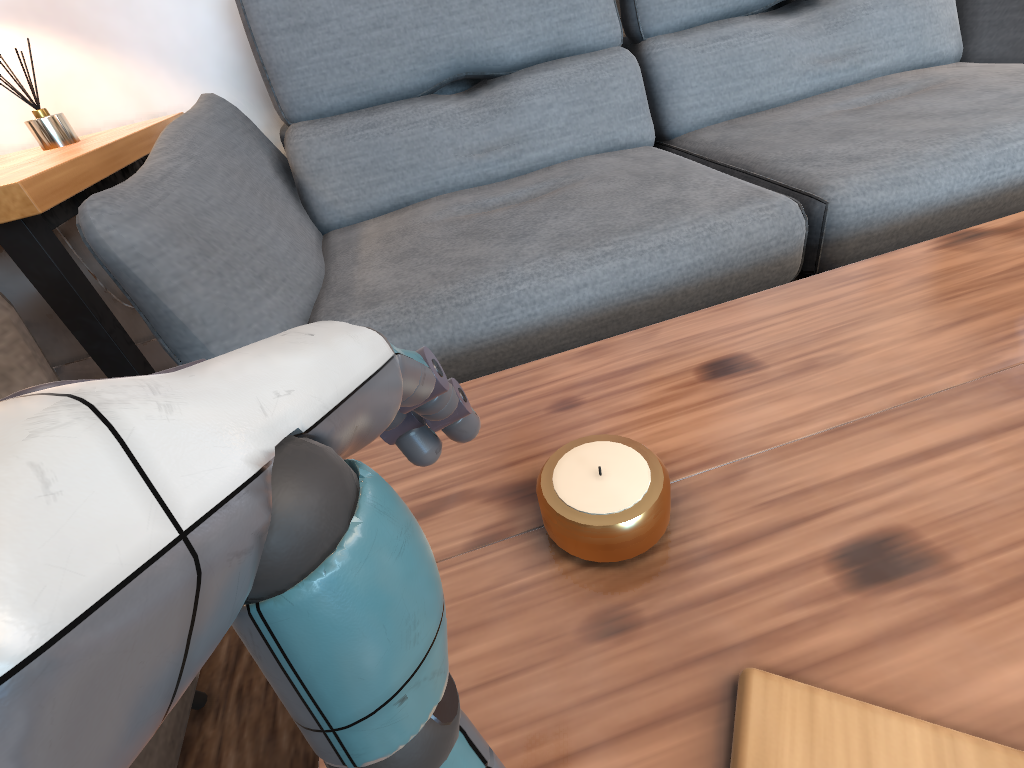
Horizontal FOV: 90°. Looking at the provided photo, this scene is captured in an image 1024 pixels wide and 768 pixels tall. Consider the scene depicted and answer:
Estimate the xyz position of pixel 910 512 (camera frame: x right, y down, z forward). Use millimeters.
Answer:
(308, 99, 399)

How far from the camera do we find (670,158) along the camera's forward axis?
1.16 metres

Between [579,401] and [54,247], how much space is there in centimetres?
86.7

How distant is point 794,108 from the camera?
125.9cm

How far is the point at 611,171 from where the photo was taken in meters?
1.12

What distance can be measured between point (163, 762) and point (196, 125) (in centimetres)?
113.5

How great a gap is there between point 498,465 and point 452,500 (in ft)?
0.19

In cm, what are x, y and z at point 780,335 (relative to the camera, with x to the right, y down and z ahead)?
(31.7, -5.7, 60.8)

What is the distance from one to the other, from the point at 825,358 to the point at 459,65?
1.08 m

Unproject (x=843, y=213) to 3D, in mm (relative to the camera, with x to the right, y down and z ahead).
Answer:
(577, -297, 897)

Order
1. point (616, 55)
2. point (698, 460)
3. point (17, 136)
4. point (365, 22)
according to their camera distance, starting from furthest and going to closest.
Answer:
1. point (17, 136)
2. point (616, 55)
3. point (365, 22)
4. point (698, 460)

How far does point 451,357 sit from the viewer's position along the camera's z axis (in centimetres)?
83.7

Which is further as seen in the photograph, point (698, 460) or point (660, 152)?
point (660, 152)

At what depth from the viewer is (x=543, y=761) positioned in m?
0.31

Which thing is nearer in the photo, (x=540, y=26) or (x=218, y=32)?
(x=540, y=26)

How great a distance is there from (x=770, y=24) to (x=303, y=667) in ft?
5.57

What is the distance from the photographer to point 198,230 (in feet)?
2.56

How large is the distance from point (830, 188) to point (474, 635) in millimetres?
948

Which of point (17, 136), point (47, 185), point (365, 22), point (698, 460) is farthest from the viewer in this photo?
point (17, 136)

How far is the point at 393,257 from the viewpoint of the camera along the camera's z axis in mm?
966

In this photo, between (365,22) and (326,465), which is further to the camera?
(365,22)

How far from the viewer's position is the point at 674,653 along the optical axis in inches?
13.74

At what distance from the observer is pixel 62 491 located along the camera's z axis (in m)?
0.06
